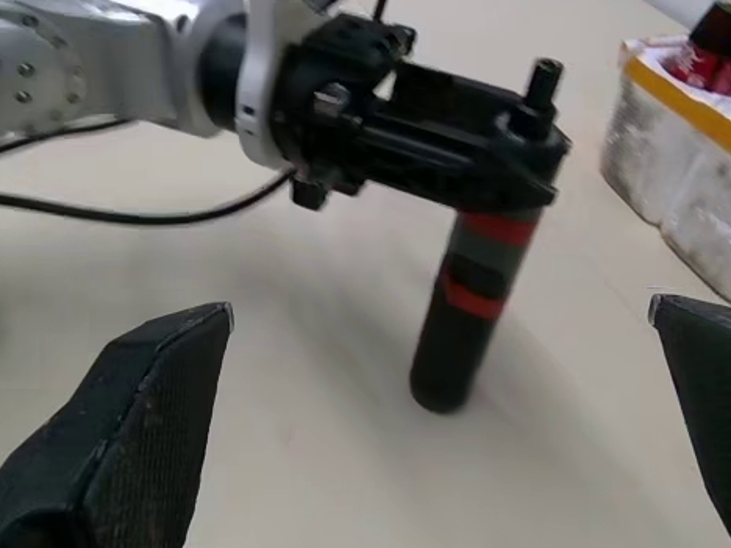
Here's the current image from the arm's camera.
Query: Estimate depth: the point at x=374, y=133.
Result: Depth: 21.0 cm.
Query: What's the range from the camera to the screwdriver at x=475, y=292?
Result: Roughly 25.5 cm.
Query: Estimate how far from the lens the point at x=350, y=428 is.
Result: It's roughly 29.8 cm from the lens.
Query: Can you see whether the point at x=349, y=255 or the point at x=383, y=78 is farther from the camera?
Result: The point at x=349, y=255, by depth.
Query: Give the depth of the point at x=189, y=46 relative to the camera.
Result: Somewhere near 22.7 cm.
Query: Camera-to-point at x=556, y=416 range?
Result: The depth is 31.6 cm.
